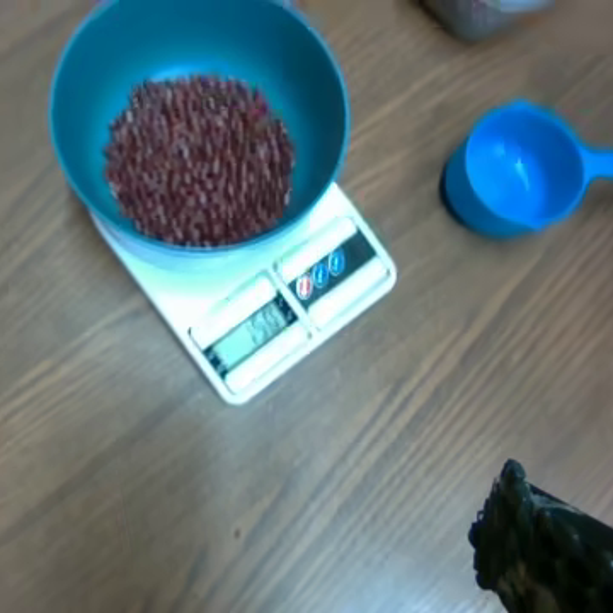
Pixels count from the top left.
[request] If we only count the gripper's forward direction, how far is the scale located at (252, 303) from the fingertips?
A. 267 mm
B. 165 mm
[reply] A
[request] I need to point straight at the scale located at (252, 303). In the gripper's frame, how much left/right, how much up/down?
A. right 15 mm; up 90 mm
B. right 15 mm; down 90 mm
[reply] B
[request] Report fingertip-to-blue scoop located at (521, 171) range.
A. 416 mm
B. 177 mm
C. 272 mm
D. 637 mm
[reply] A
